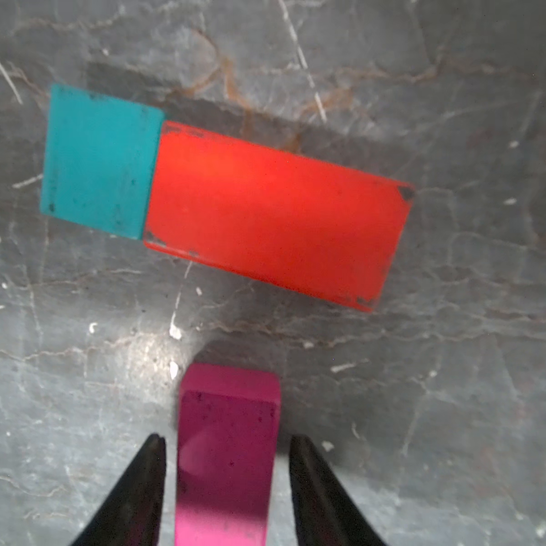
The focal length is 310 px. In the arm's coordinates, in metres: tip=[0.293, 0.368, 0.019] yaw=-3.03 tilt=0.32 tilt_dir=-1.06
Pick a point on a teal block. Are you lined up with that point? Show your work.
Teal block: pixel (101, 160)
Where the gripper would land: (233, 448)
Offset right in the image: about -0.032 m
Offset up in the image: about 0.078 m
Image right, in the arm's axes = (cos(yaw), sin(yaw)) = (cos(-3.03), sin(-3.03)) = (-0.994, -0.111)
Image up, in the arm's axes = (-sin(yaw), cos(yaw)) = (0.111, -0.994)
Move = offset right * image right + offset up * image up = -0.032 * (-0.994, -0.111) + 0.078 * (0.111, -0.994) = (0.040, -0.074) m
Target = tip + move = (0.293, 0.368) + (0.040, -0.074) = (0.333, 0.294) m
Length of the move = sqrt(0.040^2 + (-0.074)^2) = 0.084 m
Lined up (within 0.02 m)? 0.084 >= 0.02, so no
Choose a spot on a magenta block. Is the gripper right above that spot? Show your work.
Magenta block: pixel (230, 401)
Where the gripper would land: (233, 448)
Offset right in the image: about 0.000 m
Offset up in the image: about 0.019 m
Image right, in the arm's axes = (cos(yaw), sin(yaw)) = (cos(-3.03), sin(-3.03)) = (-0.994, -0.111)
Image up, in the arm's axes = (-sin(yaw), cos(yaw)) = (0.111, -0.994)
Move = offset right * image right + offset up * image up = 0.000 * (-0.994, -0.111) + 0.019 * (0.111, -0.994) = (0.002, -0.019) m
Target = tip + move = (0.293, 0.368) + (0.002, -0.019) = (0.295, 0.349) m
Length of the move = sqrt(0.002^2 + (-0.019)^2) = 0.019 m
Lined up (within 0.02 m)? 0.019 < 0.02, so yes
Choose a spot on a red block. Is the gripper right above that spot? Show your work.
Red block: pixel (276, 213)
Where the gripper would land: (233, 448)
Offset right in the image: about 0.012 m
Offset up in the image: about 0.067 m
Image right, in the arm's axes = (cos(yaw), sin(yaw)) = (cos(-3.03), sin(-3.03)) = (-0.994, -0.111)
Image up, in the arm's axes = (-sin(yaw), cos(yaw)) = (0.111, -0.994)
Move = offset right * image right + offset up * image up = 0.012 * (-0.994, -0.111) + 0.067 * (0.111, -0.994) = (-0.004, -0.068) m
Target = tip + move = (0.293, 0.368) + (-0.004, -0.068) = (0.289, 0.300) m
Length of the move = sqrt((-0.004)^2 + (-0.068)^2) = 0.068 m
Lined up (within 0.02 m)? 0.068 >= 0.02, so no
